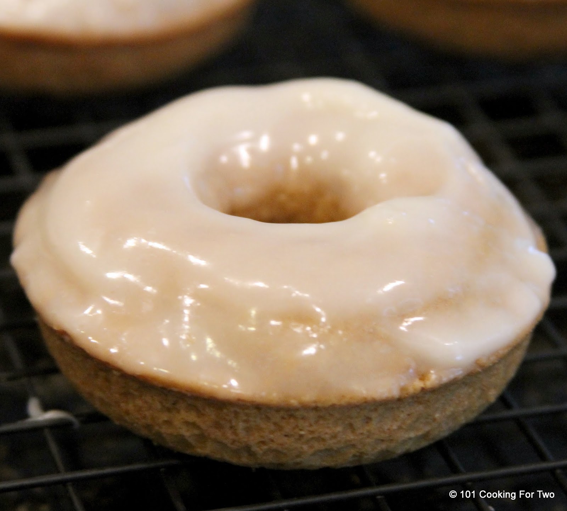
Q: how big is the glazed doughnut at pixel [286, 277] lengthwise
Report lengths in mm.
A: About 82 mm.
